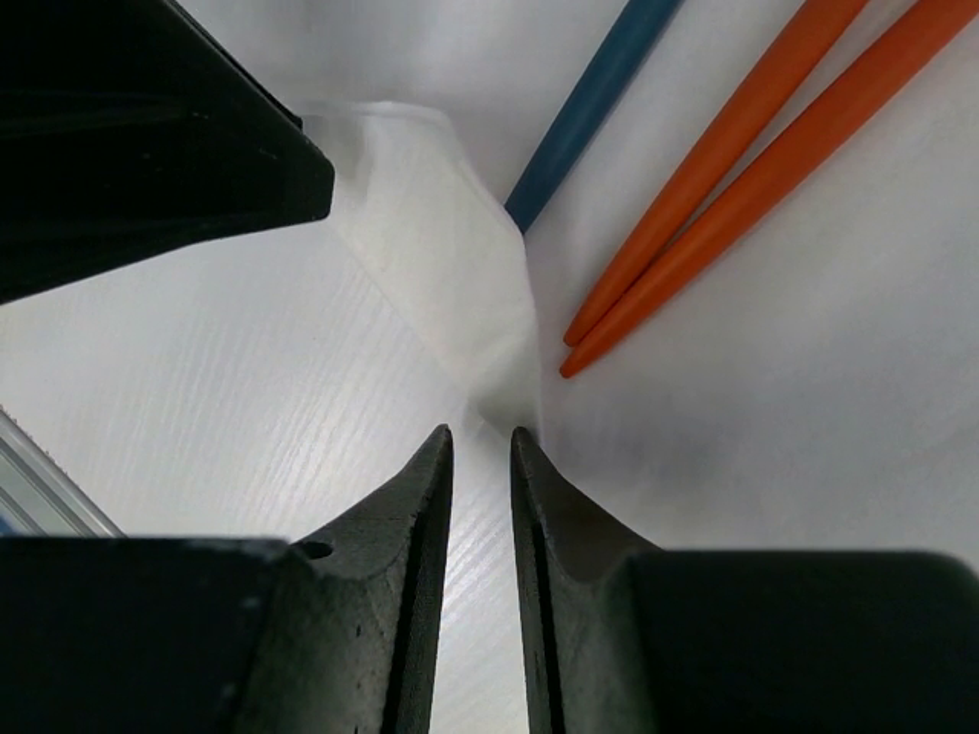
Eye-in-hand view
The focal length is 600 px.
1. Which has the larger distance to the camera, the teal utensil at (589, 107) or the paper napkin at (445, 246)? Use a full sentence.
Out of the teal utensil at (589, 107) and the paper napkin at (445, 246), the one further from the camera is the paper napkin.
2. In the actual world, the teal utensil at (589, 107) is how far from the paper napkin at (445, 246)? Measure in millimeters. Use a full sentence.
The distance separating the teal utensil at (589, 107) and the paper napkin at (445, 246) is roughly 46 millimeters.
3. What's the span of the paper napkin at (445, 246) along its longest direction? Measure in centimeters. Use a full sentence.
Measured along its longest side, the paper napkin at (445, 246) is about 8.9 centimeters.
